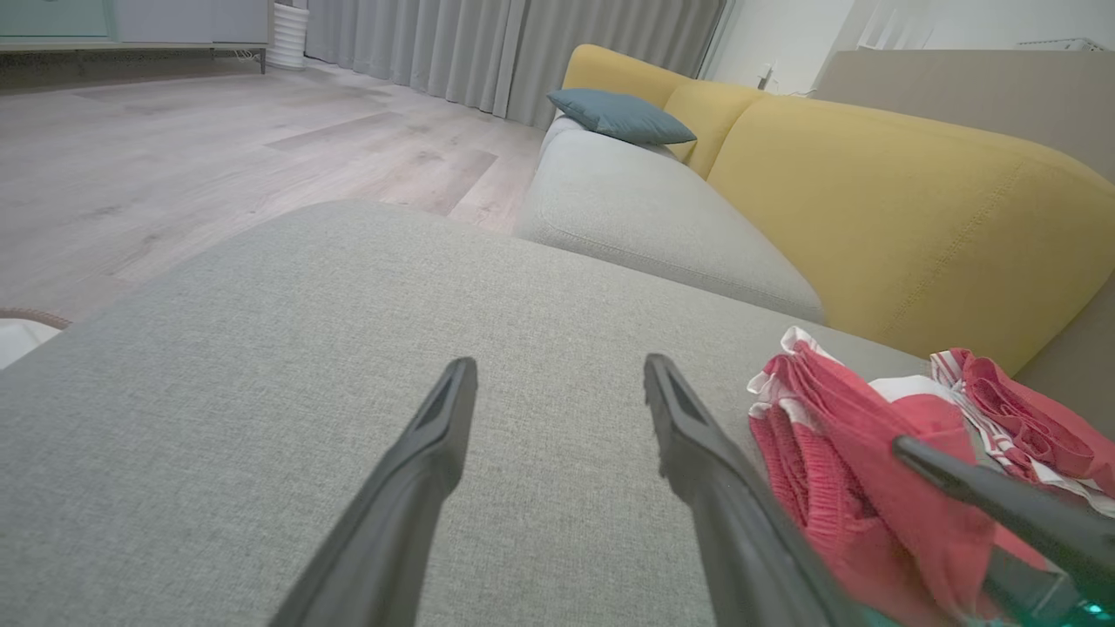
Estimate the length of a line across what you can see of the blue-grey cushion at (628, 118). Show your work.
True size: about 64.7 cm
Endpoints: (549, 94), (695, 139)
Size in pixels = sqrt((695 - 549)^2 + (139 - 94)^2) = 153 px
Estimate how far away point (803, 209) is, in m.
0.962
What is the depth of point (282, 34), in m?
2.561
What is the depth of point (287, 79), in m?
2.477
